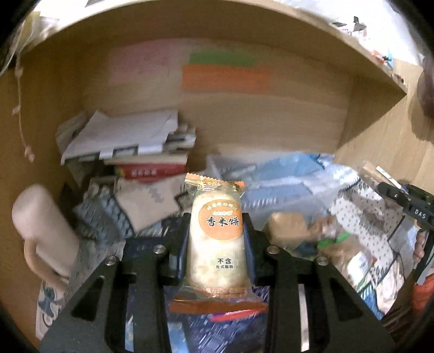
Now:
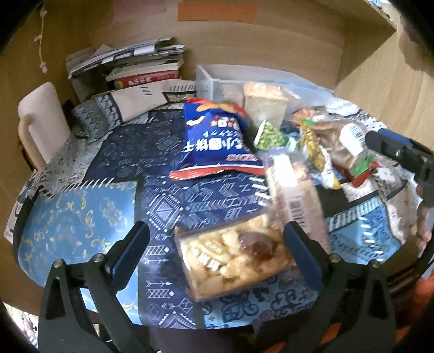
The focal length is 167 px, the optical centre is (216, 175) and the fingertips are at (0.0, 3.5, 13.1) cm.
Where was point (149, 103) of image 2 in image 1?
[160, 213]
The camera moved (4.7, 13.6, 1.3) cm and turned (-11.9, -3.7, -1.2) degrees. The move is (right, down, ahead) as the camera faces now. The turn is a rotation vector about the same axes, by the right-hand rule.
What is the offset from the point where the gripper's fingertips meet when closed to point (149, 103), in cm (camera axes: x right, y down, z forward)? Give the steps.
Match in image 1: (160, 213)
Lens distortion: too large to triangulate
Estimated depth ≈ 26.9 cm
Right of the camera ≈ -12.4 cm
Down from the camera ≈ -13.2 cm
Offset = (right, down, depth) - fingertips = (-12.4, -13.2, 26.9) - (0.0, 3.5, 13.1) = (-12.4, -16.7, 13.8) cm
Between the fingers? no
